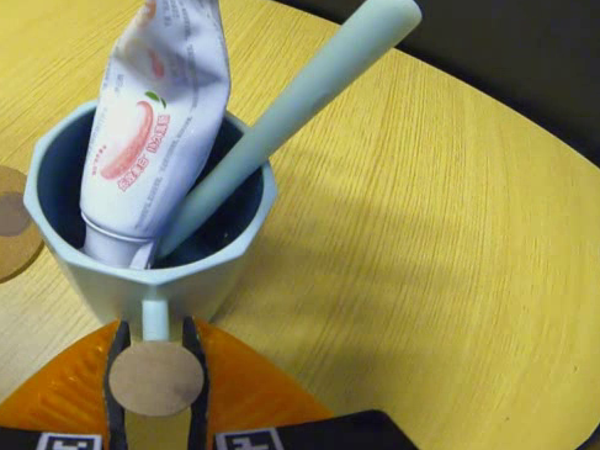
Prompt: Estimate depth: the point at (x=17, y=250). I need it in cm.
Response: The depth is 17 cm.

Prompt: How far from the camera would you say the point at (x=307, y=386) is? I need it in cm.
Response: I'd estimate 19 cm.

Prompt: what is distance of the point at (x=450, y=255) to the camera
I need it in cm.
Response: It's about 25 cm away.

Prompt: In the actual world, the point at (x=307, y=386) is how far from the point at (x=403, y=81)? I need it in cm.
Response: My estimate is 29 cm.

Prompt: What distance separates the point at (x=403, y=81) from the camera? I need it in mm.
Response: 331 mm, roughly.

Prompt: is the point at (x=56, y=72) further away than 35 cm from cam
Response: No

